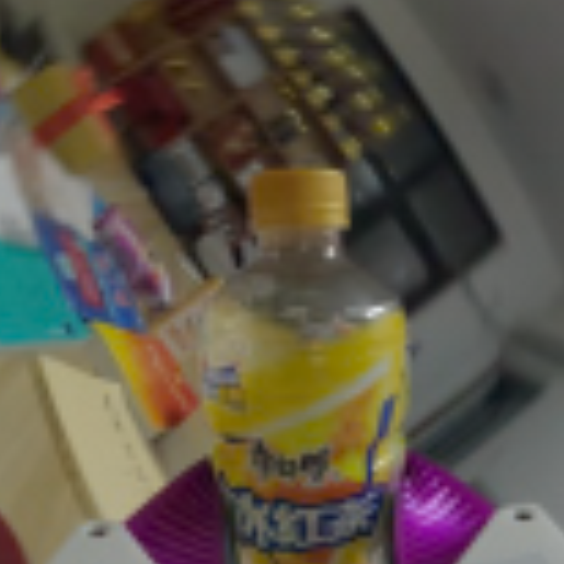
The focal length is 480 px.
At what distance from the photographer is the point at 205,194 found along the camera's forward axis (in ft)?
10.730

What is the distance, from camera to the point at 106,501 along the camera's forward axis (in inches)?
13.88

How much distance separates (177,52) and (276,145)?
3.277 feet

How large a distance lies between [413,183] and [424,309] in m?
1.042

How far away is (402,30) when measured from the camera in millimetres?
3395

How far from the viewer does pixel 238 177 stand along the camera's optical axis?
3.270 metres

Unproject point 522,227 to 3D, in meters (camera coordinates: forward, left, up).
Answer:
(3.802, -2.099, 0.465)

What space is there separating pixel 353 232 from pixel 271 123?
106.5 centimetres

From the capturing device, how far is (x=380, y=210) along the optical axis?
367.6 cm

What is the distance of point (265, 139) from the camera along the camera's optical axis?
3.251m

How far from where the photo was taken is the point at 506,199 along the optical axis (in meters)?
3.743

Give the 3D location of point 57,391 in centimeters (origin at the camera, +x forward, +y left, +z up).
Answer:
(39.3, 20.4, -10.0)

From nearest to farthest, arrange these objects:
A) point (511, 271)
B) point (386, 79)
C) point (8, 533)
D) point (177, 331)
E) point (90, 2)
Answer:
point (8, 533) < point (177, 331) < point (90, 2) < point (386, 79) < point (511, 271)

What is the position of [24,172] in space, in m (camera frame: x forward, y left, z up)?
(0.595, 0.366, 0.150)

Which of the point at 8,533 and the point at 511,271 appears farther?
the point at 511,271

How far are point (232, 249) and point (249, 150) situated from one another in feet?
2.284

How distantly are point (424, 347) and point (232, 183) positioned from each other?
2.086 metres

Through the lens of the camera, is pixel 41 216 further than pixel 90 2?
No

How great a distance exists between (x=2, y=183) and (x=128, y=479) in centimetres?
37.7

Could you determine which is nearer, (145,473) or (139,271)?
(145,473)

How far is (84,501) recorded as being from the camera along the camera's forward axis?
336 mm

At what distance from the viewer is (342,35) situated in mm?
3349

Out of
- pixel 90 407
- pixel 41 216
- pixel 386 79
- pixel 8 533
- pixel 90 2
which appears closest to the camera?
pixel 8 533
